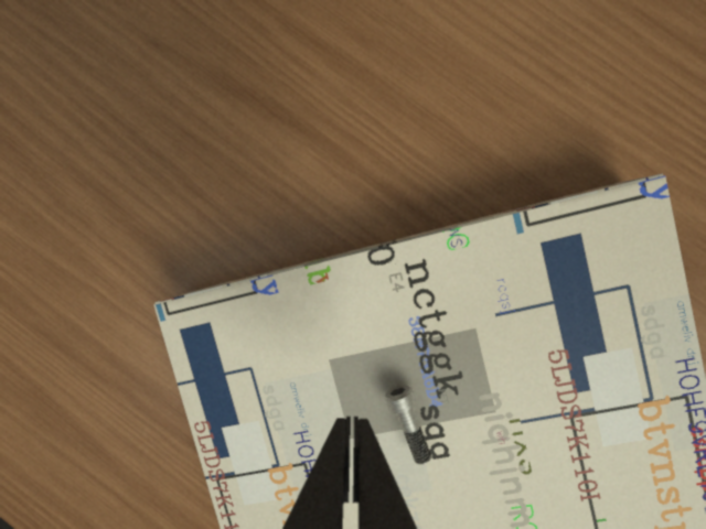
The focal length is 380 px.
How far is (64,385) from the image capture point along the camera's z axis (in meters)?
0.214

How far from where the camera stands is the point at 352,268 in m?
0.161

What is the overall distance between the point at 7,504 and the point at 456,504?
0.264 meters

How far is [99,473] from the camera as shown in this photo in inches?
8.55

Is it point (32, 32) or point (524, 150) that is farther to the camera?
point (32, 32)

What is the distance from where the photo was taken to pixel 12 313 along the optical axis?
21.3 cm

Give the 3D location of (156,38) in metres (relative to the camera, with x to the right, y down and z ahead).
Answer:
(-0.098, -0.113, 0.188)

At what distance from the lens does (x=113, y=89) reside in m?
0.193

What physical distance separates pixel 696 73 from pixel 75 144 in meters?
0.297

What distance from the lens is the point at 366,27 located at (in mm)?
176

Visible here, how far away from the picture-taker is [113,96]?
19.4cm

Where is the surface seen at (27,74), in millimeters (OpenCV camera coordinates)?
(-171, -100, 198)

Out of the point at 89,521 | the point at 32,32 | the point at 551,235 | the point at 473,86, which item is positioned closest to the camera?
the point at 551,235

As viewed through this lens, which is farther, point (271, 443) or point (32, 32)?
point (32, 32)

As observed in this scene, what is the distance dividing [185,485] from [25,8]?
26.8 cm

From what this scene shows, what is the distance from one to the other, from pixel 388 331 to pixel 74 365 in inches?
7.14

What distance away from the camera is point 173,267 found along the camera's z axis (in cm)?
19.9
